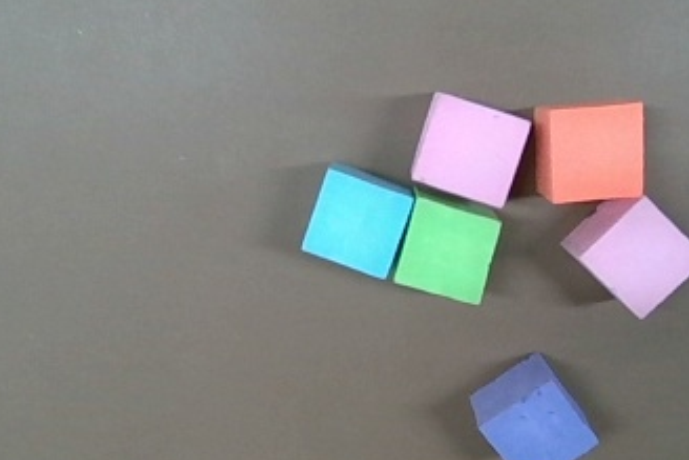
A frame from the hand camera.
Splitting the picture with one vertical line so the green block at (454, 234) and the pink block at (631, 248) land on different sides, which side gets the green block at (454, 234): right or left? Return JSON.
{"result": "left"}
Which direction, right or left as seen by the camera, moves the pink block at (631, 248) horizontally farther from the green block at (454, 234)? Return JSON.
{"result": "right"}
